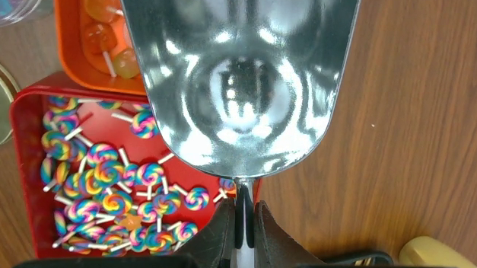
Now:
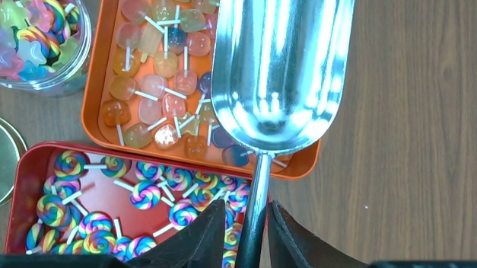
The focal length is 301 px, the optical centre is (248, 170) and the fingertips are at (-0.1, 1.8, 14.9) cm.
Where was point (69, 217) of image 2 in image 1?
[75, 150]
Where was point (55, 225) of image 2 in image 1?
[64, 159]
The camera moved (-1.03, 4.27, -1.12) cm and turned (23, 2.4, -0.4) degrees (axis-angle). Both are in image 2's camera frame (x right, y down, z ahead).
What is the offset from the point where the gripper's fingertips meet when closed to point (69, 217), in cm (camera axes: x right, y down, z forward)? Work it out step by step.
In image 1: (75, 150)
Lens distortion: small
Without the rotation = (75, 150) rotated by (-23, -2.4, 0.4) degrees = (47, 275)
Disparity in y = 275 − 217 = 58 px
Pixels from centre = 275 − 170 = 105 px
Depth = (focal length × move down − pixels from centre × move ahead) ÷ disparity = (301 × 4.27 − 105 × (-1.12)) ÷ 58 = (1285.27 − (-117.6)) ÷ 58 = 1402.87 ÷ 58 = 24.2 cm
Right of the camera ≈ -14.5 cm
Down from the camera ≈ 3.9 cm
Offset = (right, down, depth) − fingertips = (-14.5, 3.9, 24.2) − (-0.1, 1.8, 14.9) = (-14.4, 2.1, 9.3) cm
Between the fingers? no
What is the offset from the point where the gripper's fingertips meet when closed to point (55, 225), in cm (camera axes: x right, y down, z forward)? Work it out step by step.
In image 1: (64, 159)
Lens distortion: small
Without the rotation = (64, 159) rotated by (-23, -2.4, 0.4) degrees = (32, 285)
Disparity in y = 285 − 225 = 60 px
Pixels from centre = 285 − 170 = 115 px
Depth = (focal length × move down − pixels from centre × move ahead) ÷ disparity = (301 × 4.27 − 115 × (-1.12)) ÷ 60 = (1285.27 − (-128.8)) ÷ 60 = 1414.07 ÷ 60 = 23.6 cm
Right of the camera ≈ -15.3 cm
Down from the camera ≈ 4.5 cm
Offset = (right, down, depth) − fingertips = (-15.3, 4.5, 23.6) − (-0.1, 1.8, 14.9) = (-15.2, 2.7, 8.7) cm
Between the fingers? no
